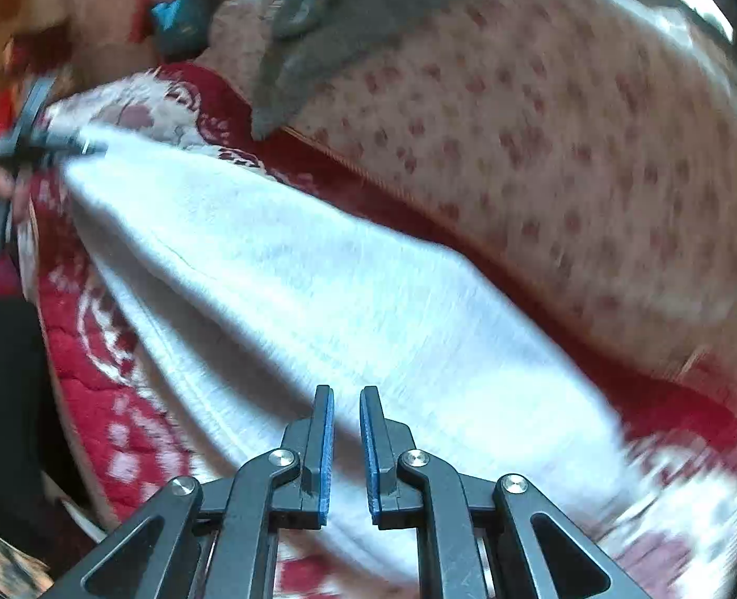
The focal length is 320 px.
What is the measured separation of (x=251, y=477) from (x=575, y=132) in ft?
1.610

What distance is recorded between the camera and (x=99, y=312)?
0.228 metres

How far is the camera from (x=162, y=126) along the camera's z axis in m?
0.478

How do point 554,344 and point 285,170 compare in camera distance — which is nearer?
point 554,344

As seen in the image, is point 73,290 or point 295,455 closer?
point 295,455

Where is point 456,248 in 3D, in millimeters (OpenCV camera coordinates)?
(117, -68, 415)

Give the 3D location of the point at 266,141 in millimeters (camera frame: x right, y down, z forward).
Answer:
(-182, -293, 520)

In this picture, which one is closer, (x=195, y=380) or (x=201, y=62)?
(x=195, y=380)

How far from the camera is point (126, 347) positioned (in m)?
0.214

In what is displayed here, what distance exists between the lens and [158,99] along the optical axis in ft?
1.535

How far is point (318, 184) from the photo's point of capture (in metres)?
0.467

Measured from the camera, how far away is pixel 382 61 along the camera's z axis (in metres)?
0.429

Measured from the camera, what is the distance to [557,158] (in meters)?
0.347

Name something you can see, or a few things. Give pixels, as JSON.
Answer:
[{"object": "pale grey pants", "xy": [296, 285]}]

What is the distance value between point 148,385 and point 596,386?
0.479 metres

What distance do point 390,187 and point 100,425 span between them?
455 millimetres

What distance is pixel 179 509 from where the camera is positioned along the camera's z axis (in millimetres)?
50

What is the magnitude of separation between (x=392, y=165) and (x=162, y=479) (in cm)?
46.5
